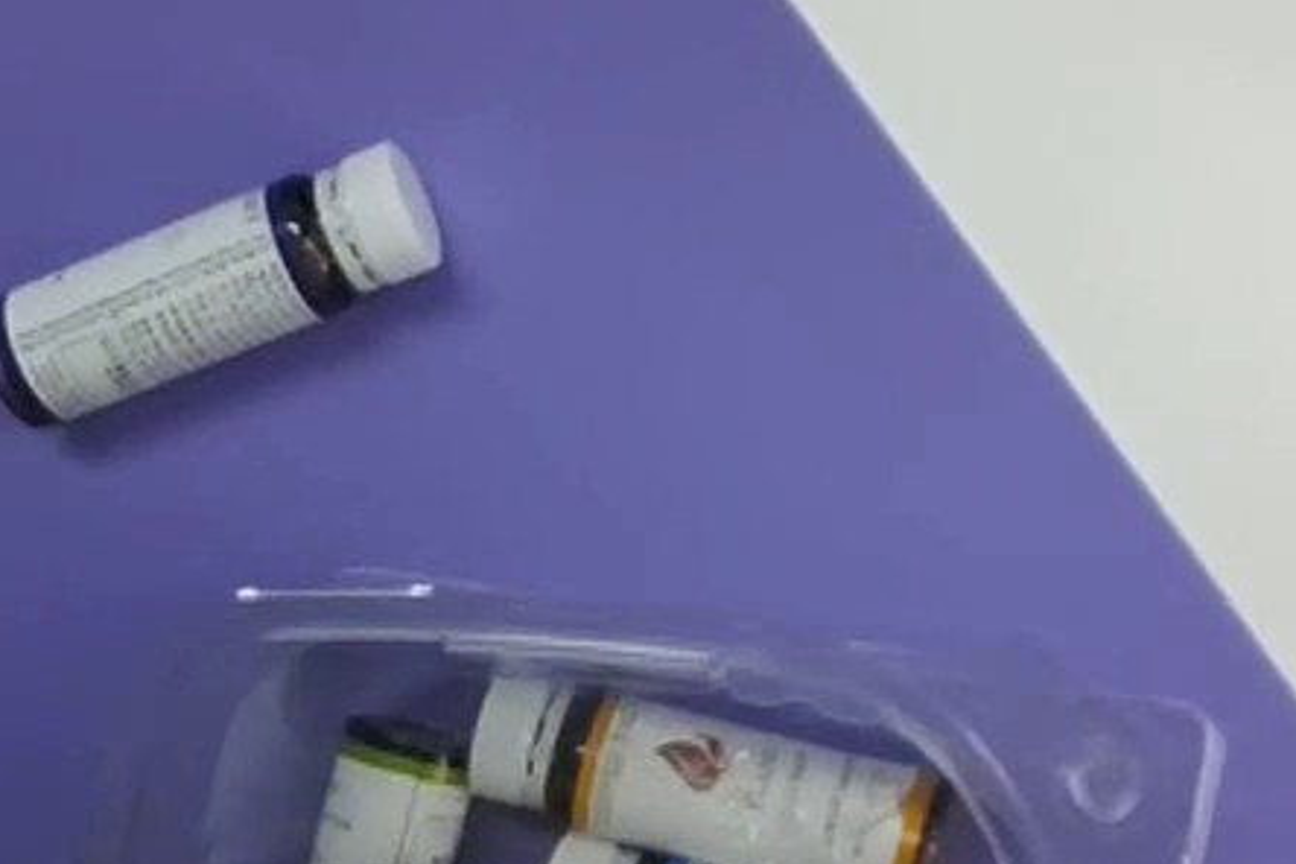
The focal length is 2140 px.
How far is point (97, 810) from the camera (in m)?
0.395
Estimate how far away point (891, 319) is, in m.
0.354
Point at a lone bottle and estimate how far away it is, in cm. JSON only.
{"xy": [159, 307], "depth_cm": 35.4}
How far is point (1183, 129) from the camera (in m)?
0.343
